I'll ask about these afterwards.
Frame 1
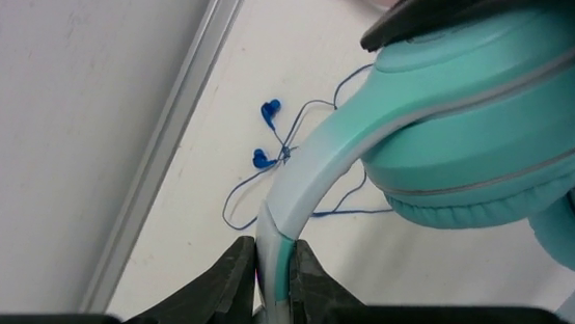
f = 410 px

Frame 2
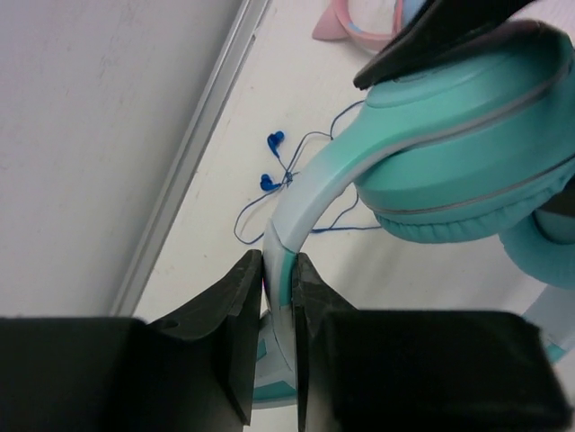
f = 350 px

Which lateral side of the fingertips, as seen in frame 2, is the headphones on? Right.
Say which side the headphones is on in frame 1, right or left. Right.
